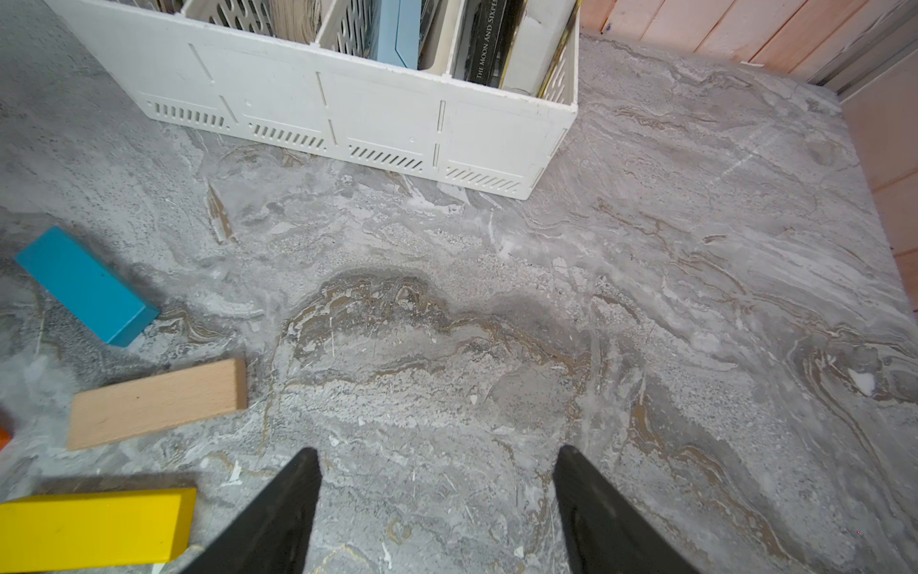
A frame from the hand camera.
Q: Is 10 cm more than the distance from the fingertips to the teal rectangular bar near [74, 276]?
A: No.
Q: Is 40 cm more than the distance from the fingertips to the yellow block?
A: Yes.
